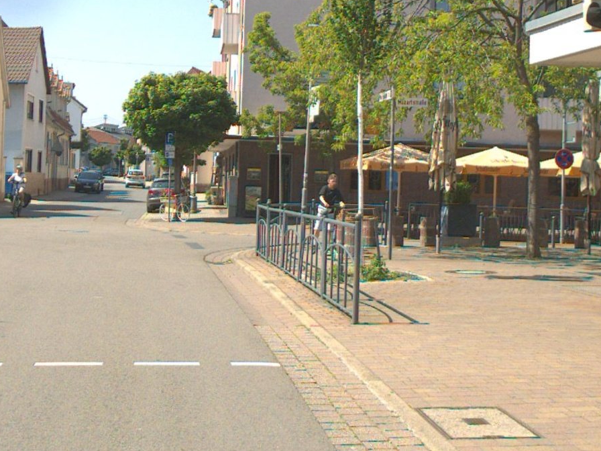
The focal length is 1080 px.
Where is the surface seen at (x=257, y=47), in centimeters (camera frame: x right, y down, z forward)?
(-159, -632, 4029)

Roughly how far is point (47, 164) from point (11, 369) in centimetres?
5969

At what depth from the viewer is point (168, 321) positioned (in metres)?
11.0

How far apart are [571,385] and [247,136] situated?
1109 inches

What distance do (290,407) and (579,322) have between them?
4.79 meters

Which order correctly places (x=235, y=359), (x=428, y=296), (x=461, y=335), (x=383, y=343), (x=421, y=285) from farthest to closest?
(x=421, y=285) > (x=428, y=296) > (x=461, y=335) > (x=383, y=343) > (x=235, y=359)

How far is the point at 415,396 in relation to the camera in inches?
292

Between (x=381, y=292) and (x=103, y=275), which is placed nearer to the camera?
(x=381, y=292)

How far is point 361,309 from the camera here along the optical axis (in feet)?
38.6

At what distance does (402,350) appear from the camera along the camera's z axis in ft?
30.2

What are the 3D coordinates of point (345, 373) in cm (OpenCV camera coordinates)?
(32, 103, 805)

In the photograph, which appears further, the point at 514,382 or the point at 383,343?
the point at 383,343

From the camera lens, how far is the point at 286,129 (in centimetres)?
3982

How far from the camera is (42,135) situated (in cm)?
6325

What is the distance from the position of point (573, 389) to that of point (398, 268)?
9116mm

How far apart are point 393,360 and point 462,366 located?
56 centimetres

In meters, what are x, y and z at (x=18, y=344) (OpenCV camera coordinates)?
(-2.42, 0.98, 9.20)

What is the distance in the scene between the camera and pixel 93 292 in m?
13.8

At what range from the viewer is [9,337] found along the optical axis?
960 cm

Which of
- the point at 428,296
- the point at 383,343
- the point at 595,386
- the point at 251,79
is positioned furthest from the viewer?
the point at 251,79

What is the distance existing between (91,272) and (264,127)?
62.9 feet

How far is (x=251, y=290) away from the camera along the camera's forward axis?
580 inches

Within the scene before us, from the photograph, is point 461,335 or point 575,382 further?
point 461,335
